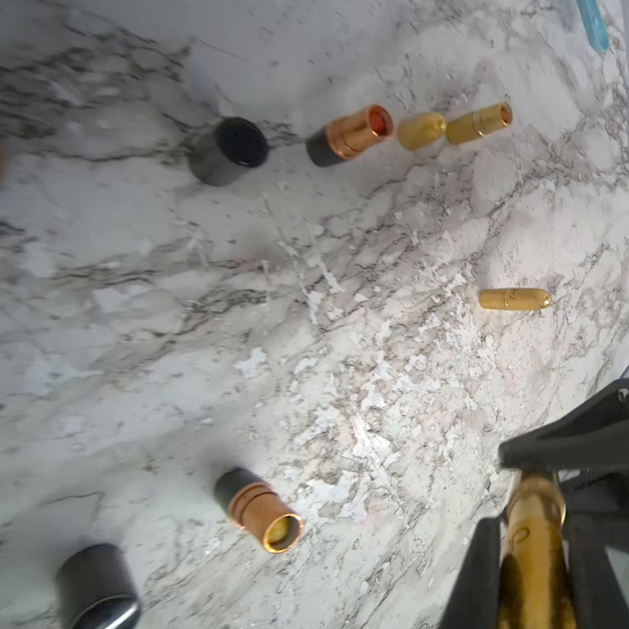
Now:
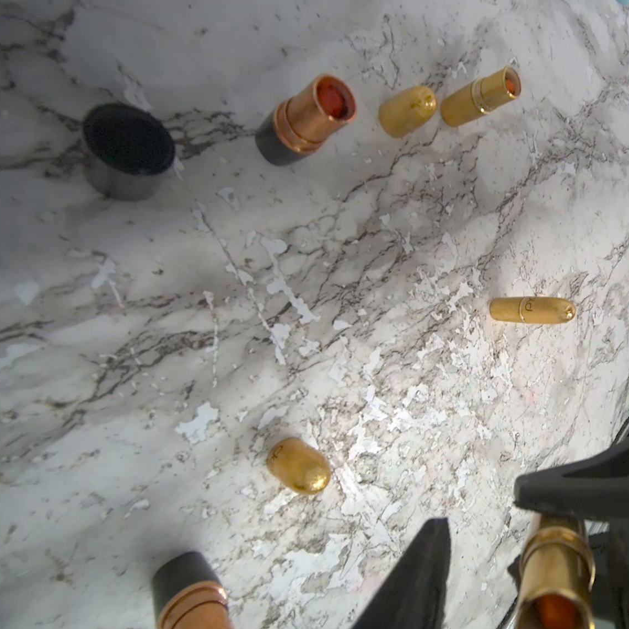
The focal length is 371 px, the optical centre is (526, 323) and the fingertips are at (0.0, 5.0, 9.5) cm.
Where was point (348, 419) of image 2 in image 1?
[362, 376]
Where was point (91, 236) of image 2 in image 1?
[189, 210]
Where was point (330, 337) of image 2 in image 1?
[351, 306]
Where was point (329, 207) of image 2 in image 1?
[356, 202]
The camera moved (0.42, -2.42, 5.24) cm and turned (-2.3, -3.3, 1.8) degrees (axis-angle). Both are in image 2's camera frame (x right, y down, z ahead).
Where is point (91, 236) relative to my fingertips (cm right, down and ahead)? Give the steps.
Same point in image 1: (189, 210)
Lens distortion: small
With the camera's turn undone = (189, 210) rotated by (2.3, 3.3, -1.8) degrees = (219, 209)
Shift in x = 219 − 91 = 128 px
Pixels from centre = 219 − 526 = -307 px
Depth = (focal length × move right − pixels from centre × move ahead) / shift = (371 × 0.42 − (-307) × 5.24) / 128 = (155.82 − (-1608.68)) / 128 = 1764.5 / 128 = 13.8 cm
Right of the camera = (x − centre x) × depth / focal length = (91 − 526) × 13.8 / 371 = -16.2 cm
Down from the camera = (y − centre y) × depth / focal length = (236 − 323) × 13.8 / 371 = -3.2 cm
From the fingertips = (right, down, depth) − fingertips = (-16.2, -3.2, 13.8) − (0.0, 5.0, 9.5) = (-16.2, -8.2, 4.3) cm
Is that point where the fingertips would close? no
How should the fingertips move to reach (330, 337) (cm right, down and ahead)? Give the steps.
Same point in image 1: (351, 306)
Lens distortion: small
With the camera's turn undone = (351, 306) rotated by (2.3, 3.3, -1.8) degrees = (375, 297)
Shift in x = 375 − 330 = 45 px
Pixels from centre = 375 − 526 = -151 px
Depth = (focal length × move right − pixels from centre × move ahead) / shift = (371 × 0.42 − (-151) × 5.24) / 45 = (155.82 − (-791.24)) / 45 = 947.06 / 45 = 21.0 cm
Right of the camera = (x − centre x) × depth / focal length = (330 − 526) × 21.0 / 371 = -11.1 cm
Down from the camera = (y − centre y) × depth / focal length = (337 − 323) × 21.0 / 371 = 0.8 cm
From the fingertips = (right, down, depth) − fingertips = (-11.1, 0.8, 21.0) − (0.0, 5.0, 9.5) = (-11.1, -4.2, 11.5) cm
Is that point where the fingertips would close? no
